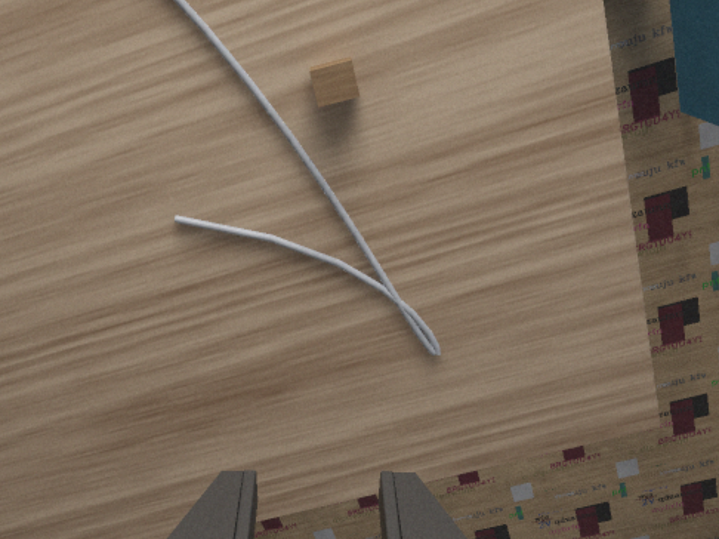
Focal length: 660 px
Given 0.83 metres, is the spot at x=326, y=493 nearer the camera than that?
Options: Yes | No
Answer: Yes
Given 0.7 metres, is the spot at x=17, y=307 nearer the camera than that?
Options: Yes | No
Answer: Yes
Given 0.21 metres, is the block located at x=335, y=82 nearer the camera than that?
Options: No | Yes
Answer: No
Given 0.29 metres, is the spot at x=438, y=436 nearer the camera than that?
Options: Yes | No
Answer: No
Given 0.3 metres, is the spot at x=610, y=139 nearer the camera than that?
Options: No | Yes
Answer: No
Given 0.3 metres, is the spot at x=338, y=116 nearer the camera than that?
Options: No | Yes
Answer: No
